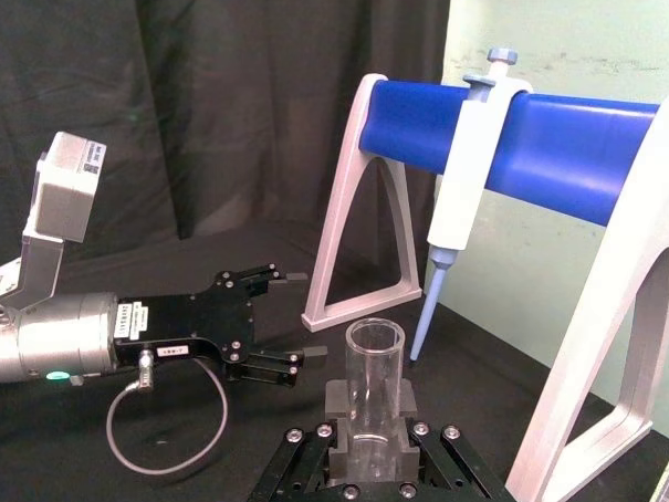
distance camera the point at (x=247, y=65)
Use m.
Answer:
0.684 meters
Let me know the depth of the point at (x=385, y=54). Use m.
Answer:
0.744 meters
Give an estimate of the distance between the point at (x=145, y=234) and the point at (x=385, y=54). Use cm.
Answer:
50.3 centimeters
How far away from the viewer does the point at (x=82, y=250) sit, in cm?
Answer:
66.3 centimeters
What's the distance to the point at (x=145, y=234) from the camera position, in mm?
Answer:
707 millimeters
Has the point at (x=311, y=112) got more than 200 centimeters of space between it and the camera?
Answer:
No
